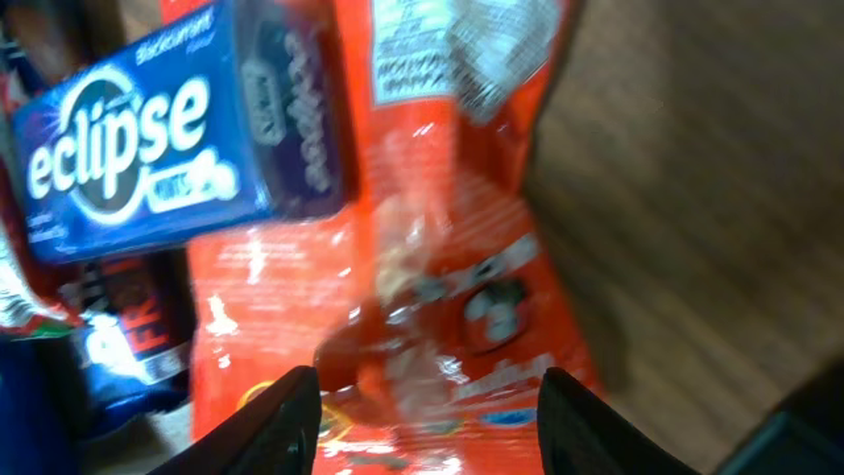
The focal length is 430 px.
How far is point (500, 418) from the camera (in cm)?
10.1
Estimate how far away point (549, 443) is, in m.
0.086
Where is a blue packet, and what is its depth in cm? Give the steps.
Location: (177, 145)
Edges: (154, 33), (192, 235)
Span in the image = √((192 − 154)² + (235 − 33)²) = 206 px
Real span ≈ 3.7 cm
Depth = focal length × real span ÷ span in the image = 430 × 3.7 ÷ 206 = 7.7 cm
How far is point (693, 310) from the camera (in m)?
0.125
